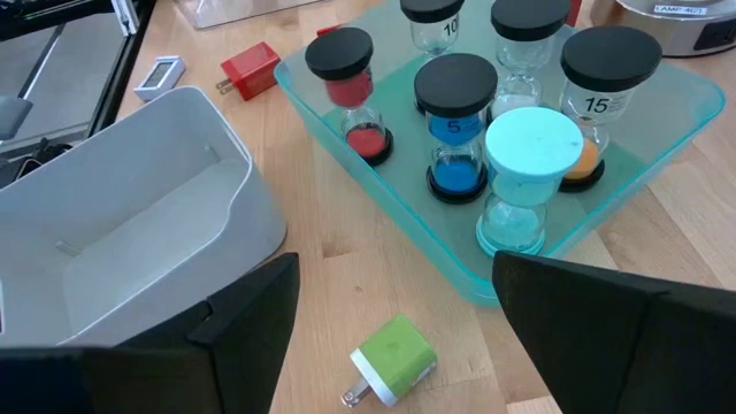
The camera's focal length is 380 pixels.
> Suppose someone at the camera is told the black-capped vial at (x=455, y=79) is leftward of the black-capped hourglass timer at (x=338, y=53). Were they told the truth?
no
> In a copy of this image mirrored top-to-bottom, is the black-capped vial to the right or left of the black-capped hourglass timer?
right
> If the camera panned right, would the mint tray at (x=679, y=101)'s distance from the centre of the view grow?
no
